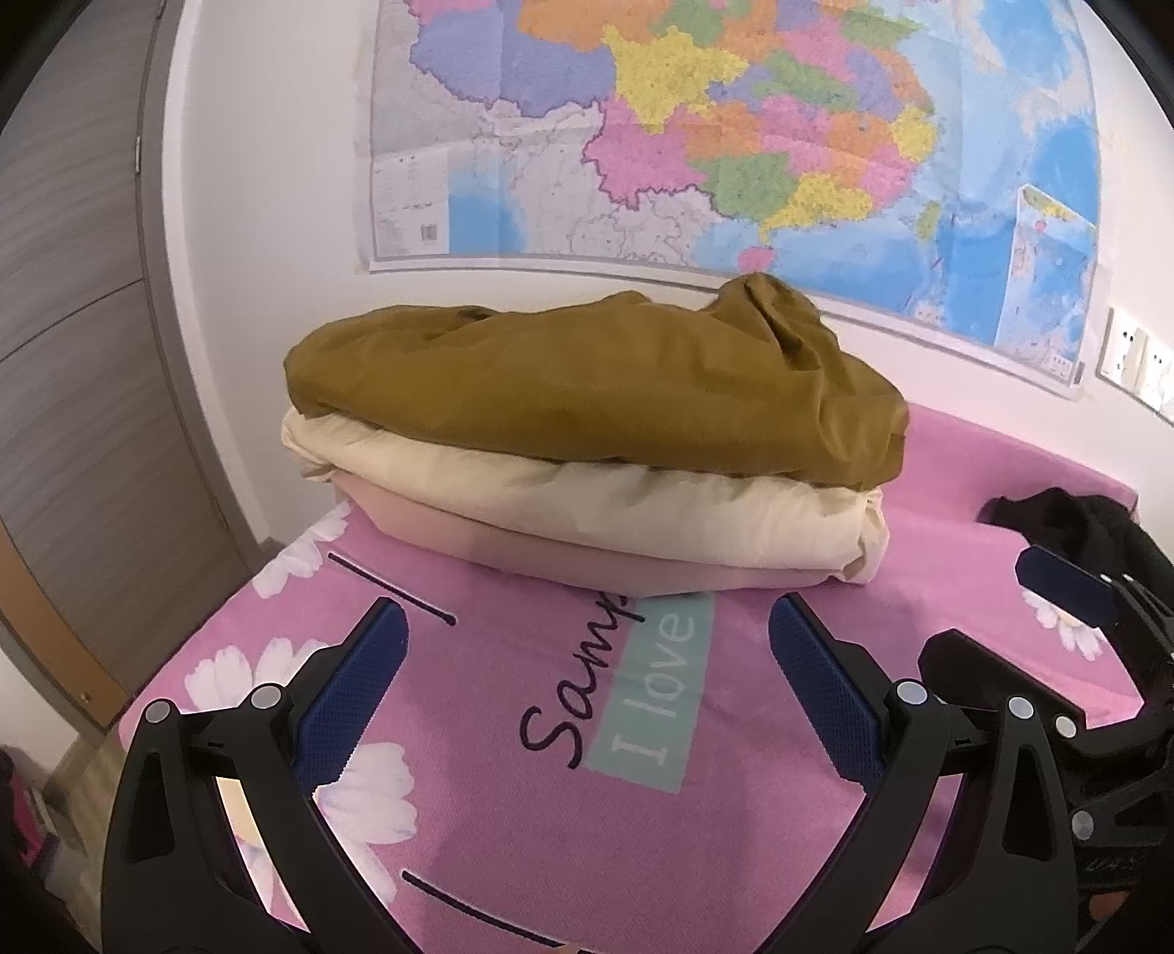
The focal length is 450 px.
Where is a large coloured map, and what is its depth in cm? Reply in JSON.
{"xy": [894, 157], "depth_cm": 26.5}
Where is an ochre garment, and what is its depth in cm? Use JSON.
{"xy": [739, 385], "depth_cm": 24.6}
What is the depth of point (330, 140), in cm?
43.3
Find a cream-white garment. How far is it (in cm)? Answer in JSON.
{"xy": [629, 508], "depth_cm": 23.8}
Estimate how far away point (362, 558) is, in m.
0.280
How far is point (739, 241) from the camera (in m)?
0.370
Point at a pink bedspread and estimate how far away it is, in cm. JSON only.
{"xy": [605, 773], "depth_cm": 17.4}
